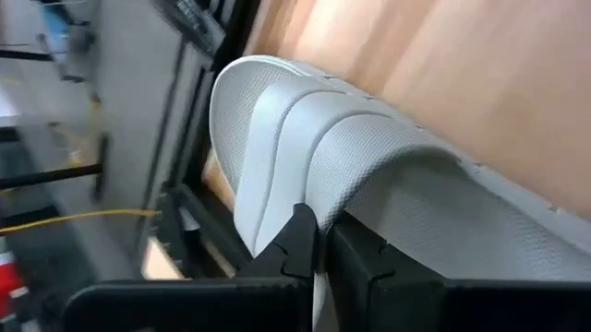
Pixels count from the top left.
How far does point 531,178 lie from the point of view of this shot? About 11.3 cm.
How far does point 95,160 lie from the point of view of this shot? About 291.3 cm.
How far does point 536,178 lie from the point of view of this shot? About 11.2 cm.
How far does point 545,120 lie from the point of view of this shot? About 10.8 cm.
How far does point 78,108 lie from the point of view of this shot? About 292.2 cm.
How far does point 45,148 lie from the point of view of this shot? About 383.6 cm.
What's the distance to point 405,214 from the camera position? About 12.9 cm.
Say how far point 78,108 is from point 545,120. About 364.8 cm.
